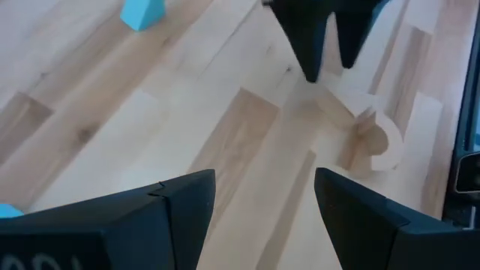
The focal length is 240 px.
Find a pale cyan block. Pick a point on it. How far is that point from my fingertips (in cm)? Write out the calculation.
Where the fingertips would meet: at (264, 180), depth ≈ 11.0 cm
Pale cyan block: at (144, 11), depth ≈ 25.2 cm
Ahead = object depth − fingertip depth = 25.2 − 11.0 = 14.2 cm
Right of the fingertips ≈ -11.3 cm
Down from the fingertips ≈ -15.1 cm
Total distance = √(ahead² + right² + down²) = √(14.2² + (-11.3)² + (-15.1)²) = 23.6 cm
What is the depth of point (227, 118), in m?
0.239
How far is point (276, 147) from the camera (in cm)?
23.5
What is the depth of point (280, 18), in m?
0.190
